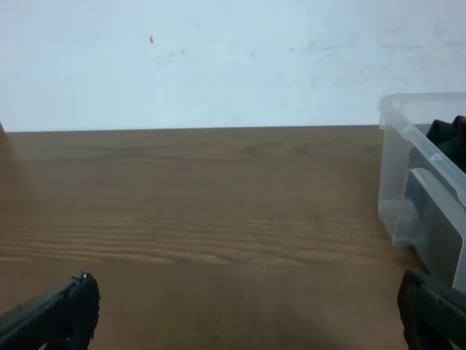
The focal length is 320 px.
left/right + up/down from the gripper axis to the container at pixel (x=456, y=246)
154 mm to the right and 71 mm down.
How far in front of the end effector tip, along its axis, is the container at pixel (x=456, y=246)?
About 107 mm.
